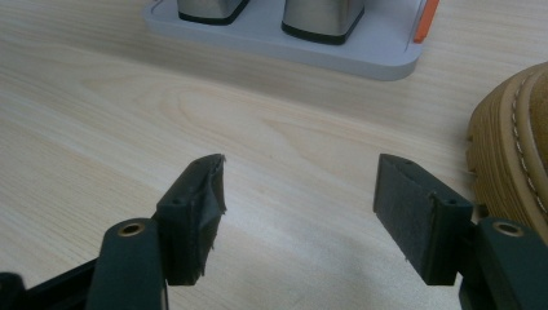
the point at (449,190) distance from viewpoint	73 millimetres
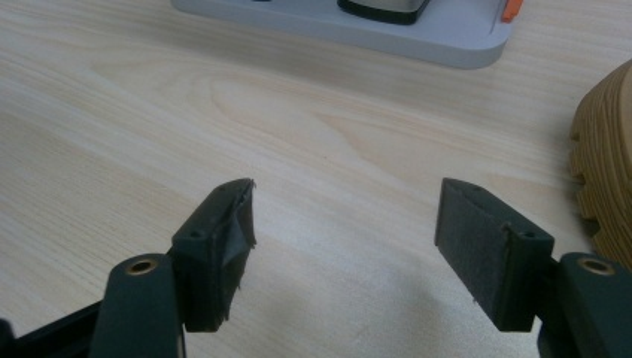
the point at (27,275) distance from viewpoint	134 millimetres
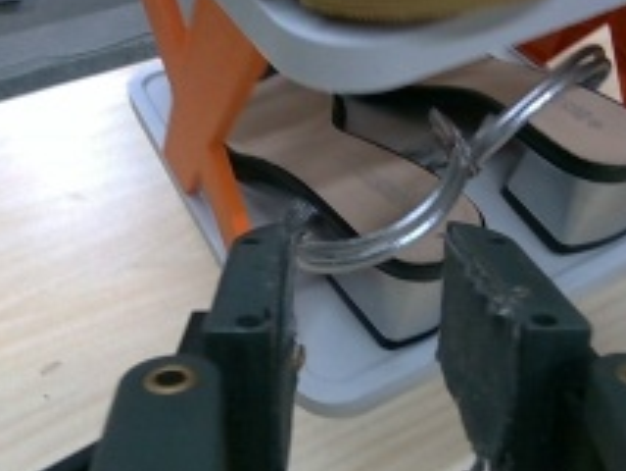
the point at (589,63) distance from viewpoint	270 millimetres
